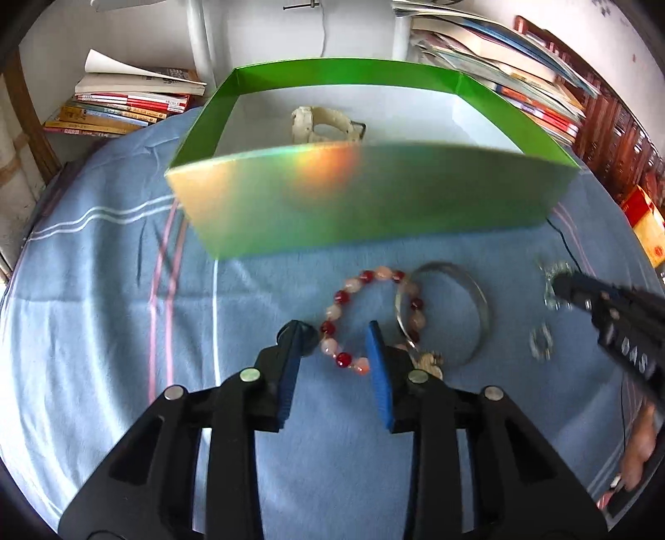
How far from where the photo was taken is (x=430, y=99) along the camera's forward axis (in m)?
0.255

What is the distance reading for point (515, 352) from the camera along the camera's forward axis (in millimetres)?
120

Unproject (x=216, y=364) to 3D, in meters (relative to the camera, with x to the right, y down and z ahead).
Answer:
(-0.062, 0.053, 0.119)

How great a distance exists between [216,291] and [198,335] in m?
0.029

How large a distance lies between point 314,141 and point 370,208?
93 mm

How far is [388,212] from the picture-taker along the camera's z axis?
0.453 feet

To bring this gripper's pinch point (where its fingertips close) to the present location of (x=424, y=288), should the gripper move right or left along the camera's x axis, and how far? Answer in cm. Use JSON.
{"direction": "right", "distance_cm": 5.6}

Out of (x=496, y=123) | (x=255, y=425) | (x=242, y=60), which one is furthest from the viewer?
(x=242, y=60)

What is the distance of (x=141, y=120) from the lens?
265 millimetres

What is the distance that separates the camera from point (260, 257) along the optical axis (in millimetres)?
156

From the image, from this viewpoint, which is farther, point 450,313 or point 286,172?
point 450,313

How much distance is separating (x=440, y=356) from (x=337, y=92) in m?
0.277

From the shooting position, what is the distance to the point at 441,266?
15.4 cm

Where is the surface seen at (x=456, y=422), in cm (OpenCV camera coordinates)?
(4.0, 5.1, 6.3)

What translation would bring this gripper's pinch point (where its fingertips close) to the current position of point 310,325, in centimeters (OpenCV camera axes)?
(-1.1, -0.2, 0.2)

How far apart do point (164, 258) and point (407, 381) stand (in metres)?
0.170

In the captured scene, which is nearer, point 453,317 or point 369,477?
point 369,477

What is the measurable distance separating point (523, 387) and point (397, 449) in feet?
0.278

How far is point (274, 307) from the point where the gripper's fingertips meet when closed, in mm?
34

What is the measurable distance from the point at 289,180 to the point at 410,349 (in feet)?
0.339

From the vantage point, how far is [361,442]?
0.326 feet

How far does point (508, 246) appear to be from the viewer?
164mm

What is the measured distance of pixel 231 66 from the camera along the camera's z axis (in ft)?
1.177

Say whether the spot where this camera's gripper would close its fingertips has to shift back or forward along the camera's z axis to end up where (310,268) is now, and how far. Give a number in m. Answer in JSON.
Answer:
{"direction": "forward", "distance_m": 0.022}

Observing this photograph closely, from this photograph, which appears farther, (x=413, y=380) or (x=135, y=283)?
(x=135, y=283)

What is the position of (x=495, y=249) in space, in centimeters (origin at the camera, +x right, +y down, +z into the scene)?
(12.1, -1.0, 16.2)

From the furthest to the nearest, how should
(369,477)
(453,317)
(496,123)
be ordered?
(496,123) > (453,317) > (369,477)
